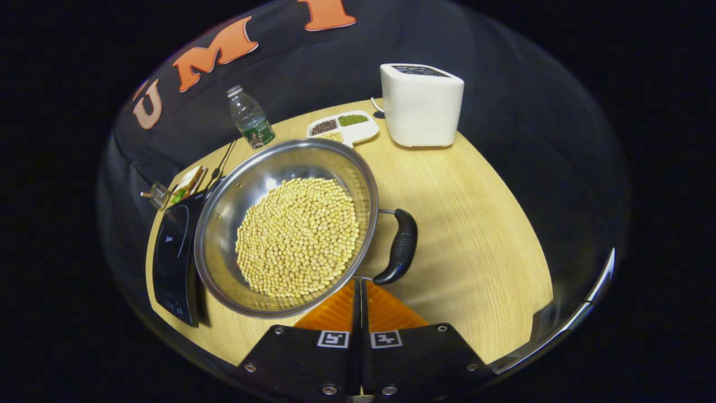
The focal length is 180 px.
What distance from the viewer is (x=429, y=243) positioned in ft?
0.675

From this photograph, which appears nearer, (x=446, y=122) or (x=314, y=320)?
(x=314, y=320)

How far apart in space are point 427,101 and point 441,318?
1.102ft

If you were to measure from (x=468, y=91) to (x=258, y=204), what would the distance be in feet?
2.476

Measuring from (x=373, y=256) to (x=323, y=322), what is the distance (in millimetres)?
137

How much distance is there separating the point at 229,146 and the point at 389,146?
0.577 meters

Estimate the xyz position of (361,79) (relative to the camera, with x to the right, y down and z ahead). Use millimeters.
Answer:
(8, -512, 490)

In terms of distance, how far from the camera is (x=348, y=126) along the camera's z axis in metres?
0.381

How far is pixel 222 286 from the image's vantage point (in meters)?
0.159

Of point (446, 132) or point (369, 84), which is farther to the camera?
point (369, 84)

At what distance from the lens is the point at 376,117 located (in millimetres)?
420

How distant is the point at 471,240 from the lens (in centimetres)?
19.5

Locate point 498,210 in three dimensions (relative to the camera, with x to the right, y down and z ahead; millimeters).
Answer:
(207, 8, 209)

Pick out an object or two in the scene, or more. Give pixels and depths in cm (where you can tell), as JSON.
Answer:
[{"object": "handle", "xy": [398, 247]}, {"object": "divided dish", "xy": [342, 126], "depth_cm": 39.2}, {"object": "pot", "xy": [285, 226]}, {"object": "bottle", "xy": [250, 117], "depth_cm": 26.1}, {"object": "cooktop", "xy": [170, 252]}, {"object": "counter", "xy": [475, 235], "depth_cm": 19.8}]

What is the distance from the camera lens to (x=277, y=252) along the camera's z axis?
0.219 metres

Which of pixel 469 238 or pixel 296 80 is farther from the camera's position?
pixel 296 80

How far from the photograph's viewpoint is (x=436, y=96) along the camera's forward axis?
209mm

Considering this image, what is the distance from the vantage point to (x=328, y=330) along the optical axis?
7.2cm
